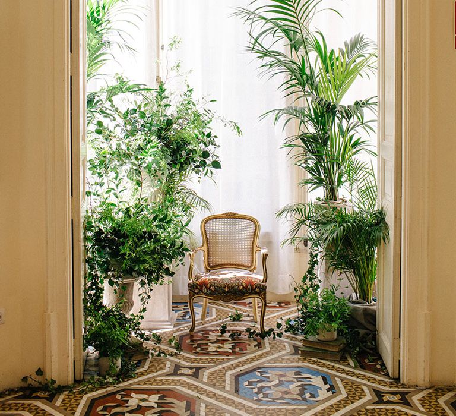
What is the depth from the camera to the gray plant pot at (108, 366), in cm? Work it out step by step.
Opposite edges: (97, 366), (121, 366)
Real span across the view ≈ 15.0 cm
Apparent span = 121 − 97 = 24 px
Focal length ≈ 630 px
Depth = focal length × real span ÷ apparent span = 630 × 15.0 ÷ 24 = 393.8 cm
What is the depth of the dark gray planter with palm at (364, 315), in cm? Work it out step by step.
Opposite edges: (364, 303), (364, 333)
Real span across the view ≈ 22.3 cm
Apparent span = 333 − 303 = 30 px
Depth = focal length × real span ÷ apparent span = 630 × 22.3 ÷ 30 = 468.3 cm
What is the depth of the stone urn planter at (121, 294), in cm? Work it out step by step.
Opposite edges: (126, 278), (126, 315)
Real span across the view ≈ 27.0 cm
Apparent span = 315 − 278 = 37 px
Depth = focal length × real span ÷ apparent span = 630 × 27.0 ÷ 37 = 459.7 cm
